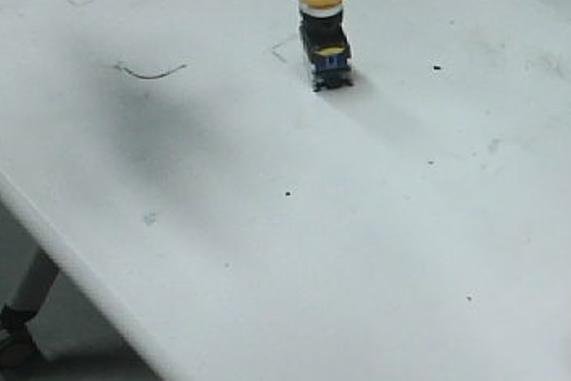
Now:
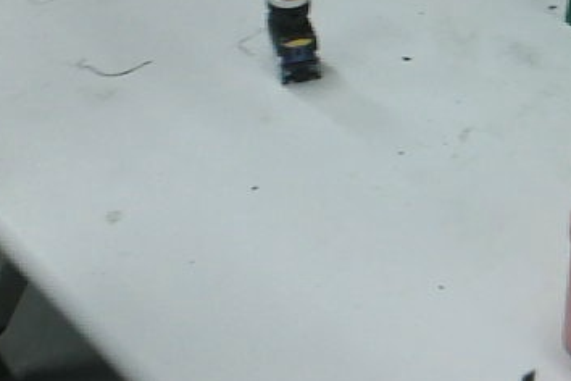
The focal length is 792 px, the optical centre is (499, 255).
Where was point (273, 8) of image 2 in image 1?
[306, 17]
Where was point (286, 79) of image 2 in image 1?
[318, 86]
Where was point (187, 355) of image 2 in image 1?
[221, 361]
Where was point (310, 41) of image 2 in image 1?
[343, 49]
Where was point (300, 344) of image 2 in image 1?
[330, 352]
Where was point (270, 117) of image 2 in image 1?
[302, 124]
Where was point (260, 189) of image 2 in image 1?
[293, 195]
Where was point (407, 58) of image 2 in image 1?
[437, 68]
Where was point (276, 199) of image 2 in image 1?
[308, 207]
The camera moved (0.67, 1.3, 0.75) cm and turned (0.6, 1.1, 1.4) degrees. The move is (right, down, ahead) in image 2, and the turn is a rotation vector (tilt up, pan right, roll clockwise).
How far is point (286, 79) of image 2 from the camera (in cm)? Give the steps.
Match in image 1: (318, 86)
Lens distortion: small
Without the rotation = (318, 86) rotated by (-0.6, -1.1, -1.4) degrees = (298, 99)
Parallax in y = 99 - 79 = 20 px
Pixels from centre = 99 - 255 = -156 px
Depth = (focal length × move down - pixels from centre × move ahead) / parallax = (792 × 1.3 - (-156) × 0.75) / 20 = (1029.6 - (-117)) / 20 = 1146.6 / 20 = 57.3 cm
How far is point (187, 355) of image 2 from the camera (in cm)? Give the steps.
Match in image 1: (221, 361)
Lens distortion: small
Without the rotation = (221, 361) rotated by (-0.6, -1.1, -1.4) degrees = (206, 377)
Parallax in y = 377 - 355 = 22 px
Pixels from centre = 377 - 255 = 122 px
Depth = (focal length × move down - pixels from centre × move ahead) / parallax = (792 × 1.3 - 122 × 0.75) / 22 = (1029.6 - 91.5) / 22 = 938.1 / 22 = 42.6 cm
